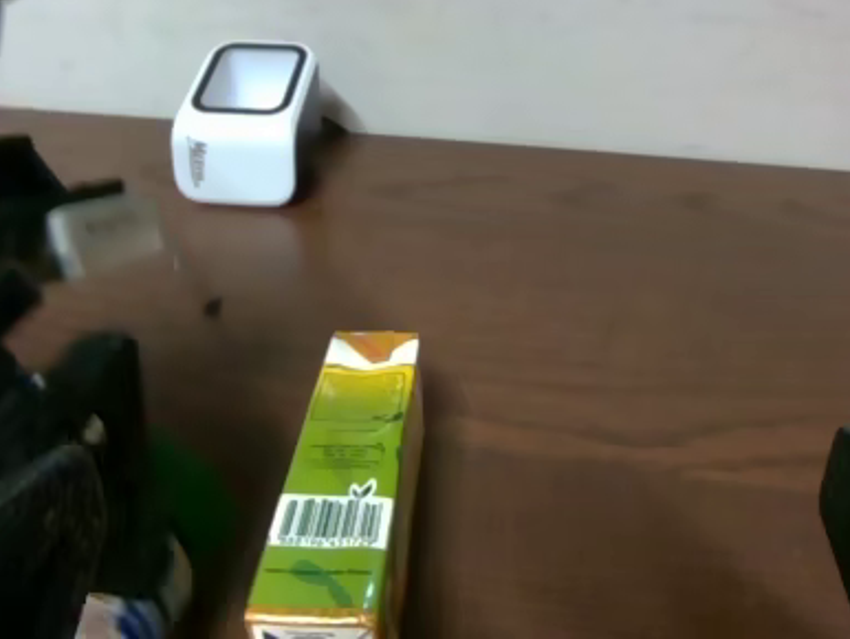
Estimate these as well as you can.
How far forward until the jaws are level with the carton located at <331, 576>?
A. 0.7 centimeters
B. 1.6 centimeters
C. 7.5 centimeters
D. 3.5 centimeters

C

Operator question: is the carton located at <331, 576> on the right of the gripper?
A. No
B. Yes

A

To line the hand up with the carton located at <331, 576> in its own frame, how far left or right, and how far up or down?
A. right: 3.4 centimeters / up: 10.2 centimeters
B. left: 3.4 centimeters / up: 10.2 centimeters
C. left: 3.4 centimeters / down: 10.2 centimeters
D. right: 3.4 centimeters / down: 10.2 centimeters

C

